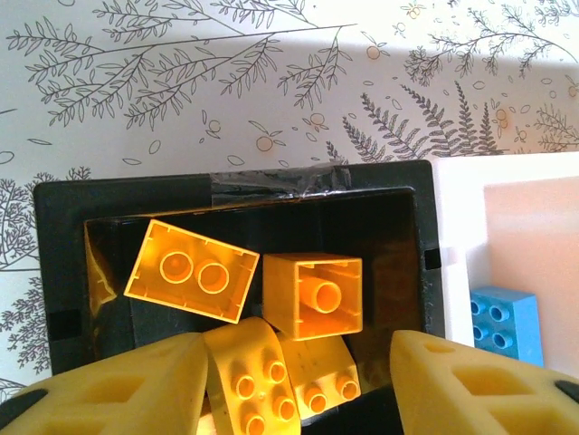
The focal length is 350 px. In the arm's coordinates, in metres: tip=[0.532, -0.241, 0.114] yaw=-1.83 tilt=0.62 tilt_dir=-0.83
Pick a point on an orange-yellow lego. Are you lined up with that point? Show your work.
Orange-yellow lego: at (187, 271)
Going straight down, the gripper lands at: (246, 306)
Offset right in the picture ≈ -0.025 m
Offset up in the picture ≈ 0.016 m
Picture right, in the arm's axes = (cos(yaw), sin(yaw)) = (cos(-1.83), sin(-1.83)) = (-0.256, -0.967)
Picture up, in the arm's axes = (-sin(yaw), cos(yaw)) = (0.967, -0.256)
Move = offset right × picture right + offset up × picture up = -0.025 × (-0.256, -0.967) + 0.016 × (0.967, -0.256) = (0.022, 0.020) m
New position = tip + move = (0.532, -0.241) + (0.022, 0.020) = (0.554, -0.221) m
Distance to move = √(0.022² + 0.020²) = 0.030 m
Lined up (within 0.02 m)? 0.030 ≥ 0.02, so no
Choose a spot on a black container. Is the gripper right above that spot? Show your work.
Black container: at (371, 212)
Going straight down, the gripper lands at: (246, 306)
Offset right in the picture ≈ 0.046 m
Offset up in the picture ≈ 0.039 m
Picture right, in the arm's axes = (cos(yaw), sin(yaw)) = (cos(-1.83), sin(-1.83)) = (-0.256, -0.967)
Picture up, in the arm's axes = (-sin(yaw), cos(yaw)) = (0.967, -0.256)
Move = offset right × picture right + offset up × picture up = 0.046 × (-0.256, -0.967) + 0.039 × (0.967, -0.256) = (0.026, -0.054) m
New position = tip + move = (0.532, -0.241) + (0.026, -0.054) = (0.558, -0.295) m
Distance to move = √(0.026² + (-0.054)²) = 0.060 m
Lined up (within 0.02 m)? 0.060 ≥ 0.02, so no
